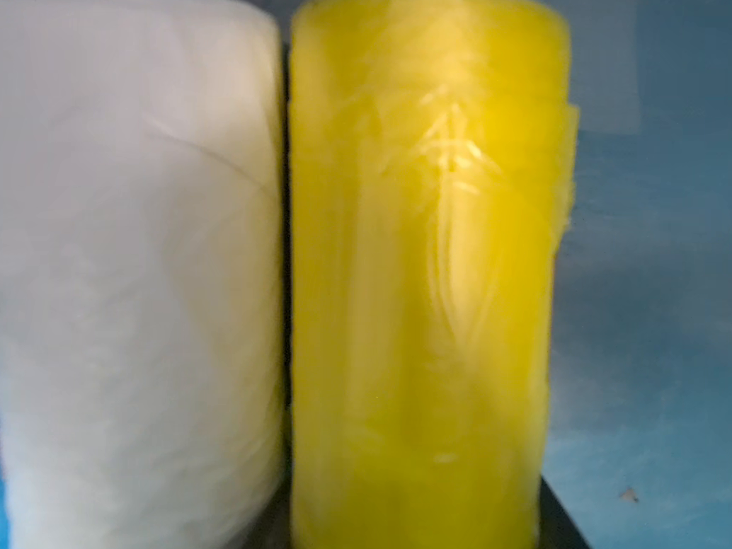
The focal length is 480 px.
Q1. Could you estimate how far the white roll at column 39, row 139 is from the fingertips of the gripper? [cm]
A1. ~8.4 cm.

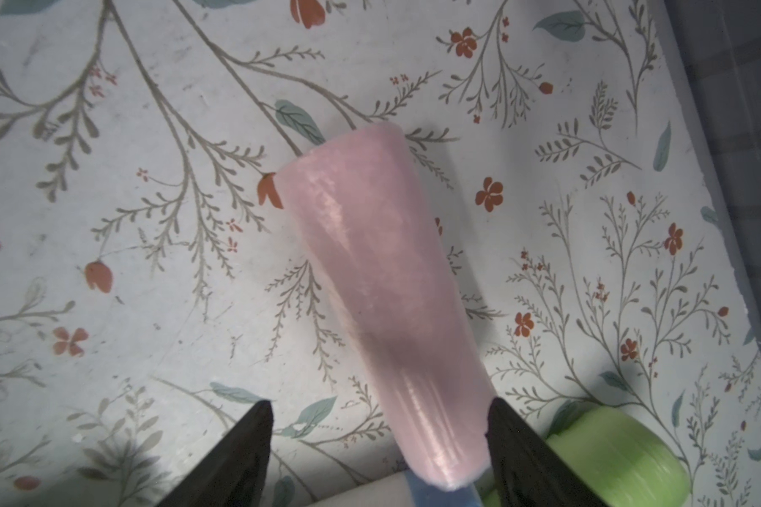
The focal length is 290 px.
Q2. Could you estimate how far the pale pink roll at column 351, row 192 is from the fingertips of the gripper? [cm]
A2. ~6.9 cm.

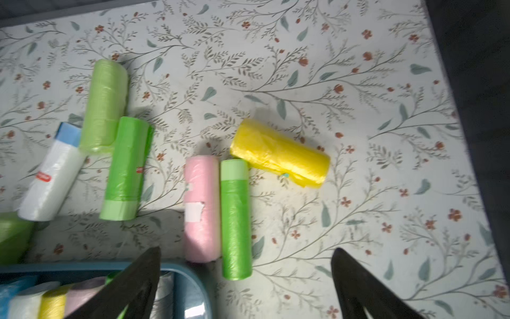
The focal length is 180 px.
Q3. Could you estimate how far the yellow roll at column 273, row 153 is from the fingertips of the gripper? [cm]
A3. ~16.2 cm.

